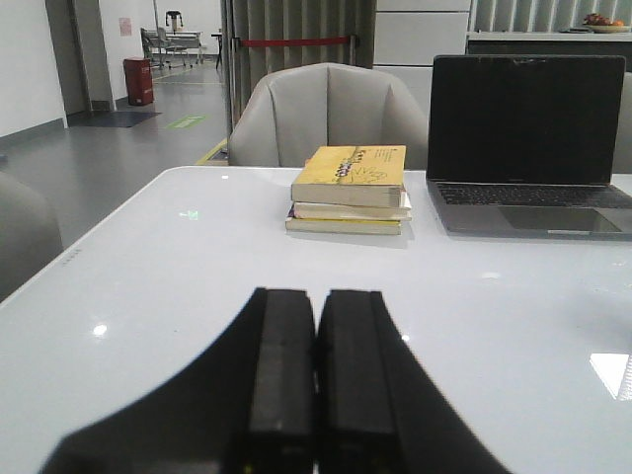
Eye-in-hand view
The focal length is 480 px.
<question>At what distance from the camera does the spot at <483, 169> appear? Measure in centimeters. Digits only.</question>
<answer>81.4</answer>
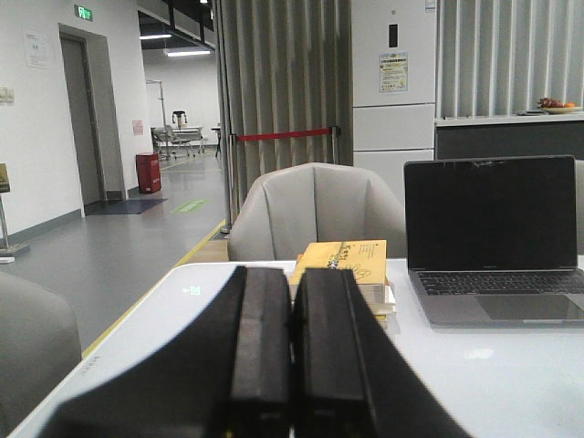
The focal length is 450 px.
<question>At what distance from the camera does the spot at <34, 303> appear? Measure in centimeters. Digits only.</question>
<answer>73.9</answer>
